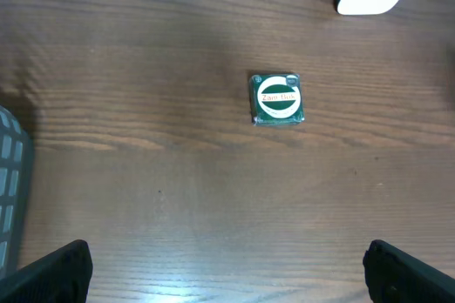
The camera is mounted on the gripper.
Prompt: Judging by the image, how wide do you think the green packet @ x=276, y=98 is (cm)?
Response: 6.4 cm

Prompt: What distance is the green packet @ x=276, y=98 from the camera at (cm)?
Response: 36.2 cm

